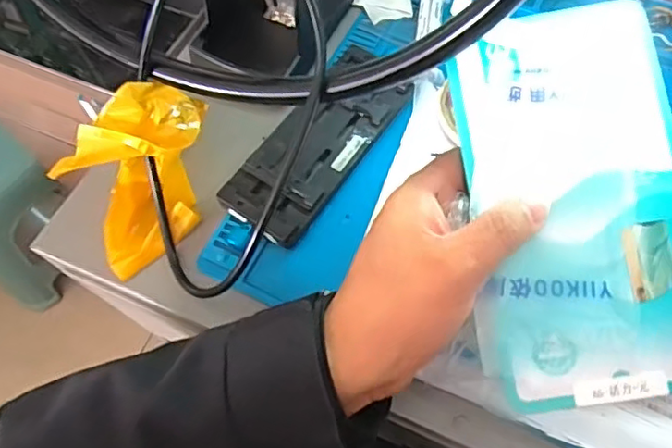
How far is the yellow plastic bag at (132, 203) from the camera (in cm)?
36.1
